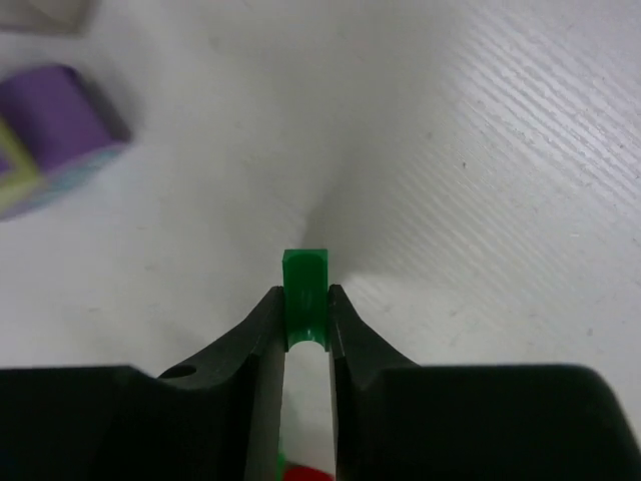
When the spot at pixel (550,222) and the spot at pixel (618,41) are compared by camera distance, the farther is the spot at pixel (550,222).
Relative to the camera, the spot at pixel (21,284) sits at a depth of 206 mm.
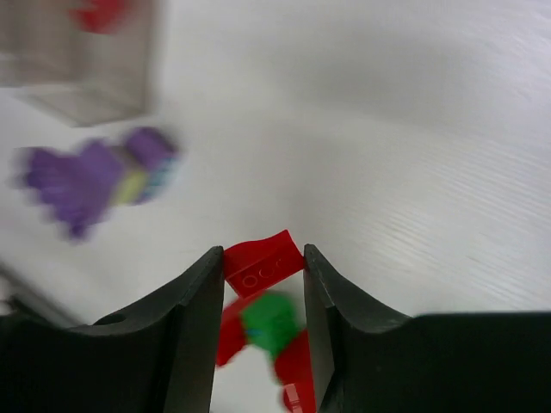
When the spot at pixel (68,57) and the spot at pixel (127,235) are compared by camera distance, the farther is the spot at pixel (127,235).
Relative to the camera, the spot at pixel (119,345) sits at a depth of 47 mm.
